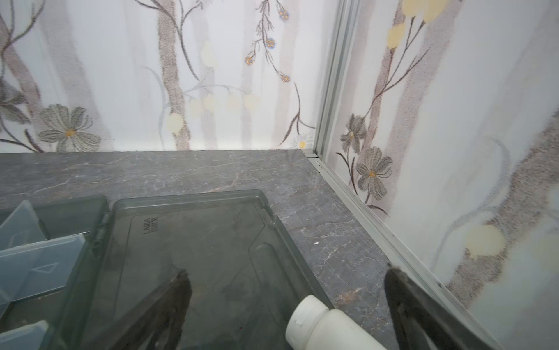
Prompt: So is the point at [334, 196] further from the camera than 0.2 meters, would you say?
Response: Yes

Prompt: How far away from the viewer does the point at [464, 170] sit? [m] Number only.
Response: 0.266

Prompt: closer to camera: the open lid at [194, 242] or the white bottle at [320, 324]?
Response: white bottle

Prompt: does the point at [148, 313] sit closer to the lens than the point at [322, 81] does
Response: Yes

